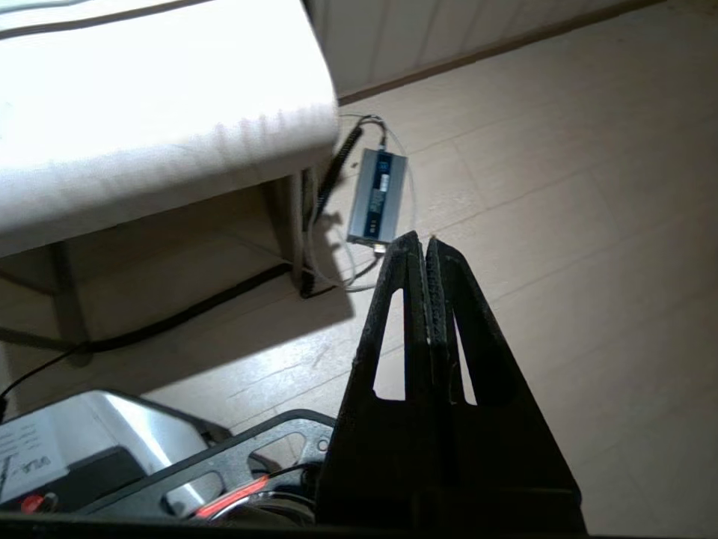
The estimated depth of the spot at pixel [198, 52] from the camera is 34 cm.
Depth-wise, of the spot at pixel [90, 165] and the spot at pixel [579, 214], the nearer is the spot at pixel [90, 165].
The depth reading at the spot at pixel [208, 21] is 35 cm.
